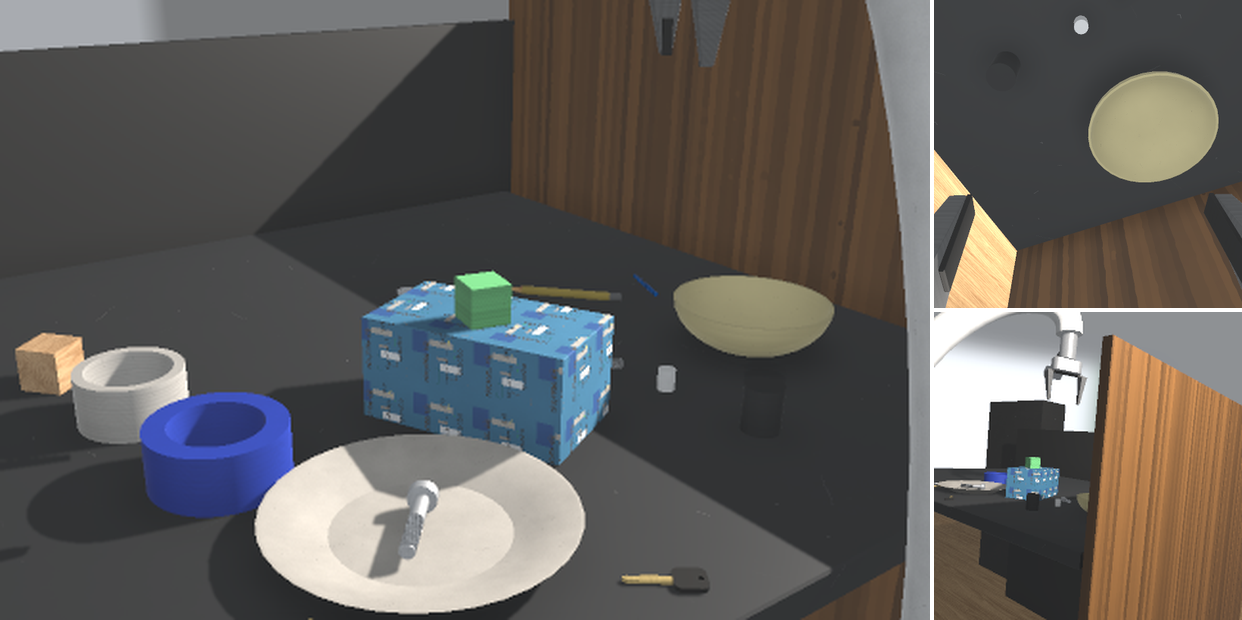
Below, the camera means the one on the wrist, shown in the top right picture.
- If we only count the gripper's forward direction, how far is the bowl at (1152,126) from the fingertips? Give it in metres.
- 0.302 metres
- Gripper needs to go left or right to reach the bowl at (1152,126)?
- Right
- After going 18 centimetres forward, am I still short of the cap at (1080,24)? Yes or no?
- Yes
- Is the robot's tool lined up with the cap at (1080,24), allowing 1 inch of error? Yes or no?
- Yes
